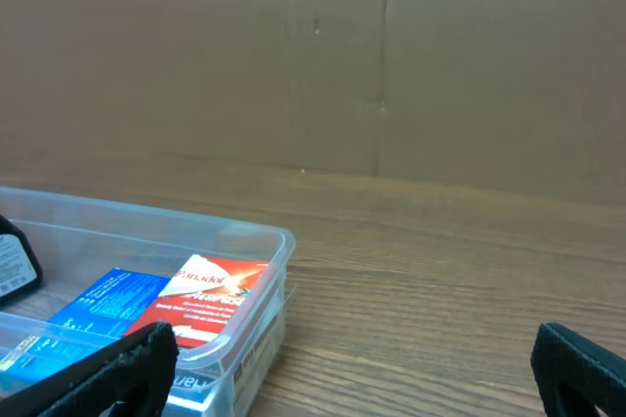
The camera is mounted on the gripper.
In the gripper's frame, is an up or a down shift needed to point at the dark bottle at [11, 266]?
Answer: down
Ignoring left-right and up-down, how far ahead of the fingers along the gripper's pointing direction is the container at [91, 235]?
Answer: around 23.0 cm
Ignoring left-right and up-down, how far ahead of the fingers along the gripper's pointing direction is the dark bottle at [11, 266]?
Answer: around 21.8 cm
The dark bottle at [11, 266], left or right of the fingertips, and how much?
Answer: 31.6 cm to the left
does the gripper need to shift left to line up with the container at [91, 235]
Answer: yes
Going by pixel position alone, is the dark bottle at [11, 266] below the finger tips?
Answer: no
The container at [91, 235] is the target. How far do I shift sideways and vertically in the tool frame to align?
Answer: 24.1 cm to the left / 9.7 cm down
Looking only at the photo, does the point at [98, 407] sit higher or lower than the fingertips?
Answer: lower
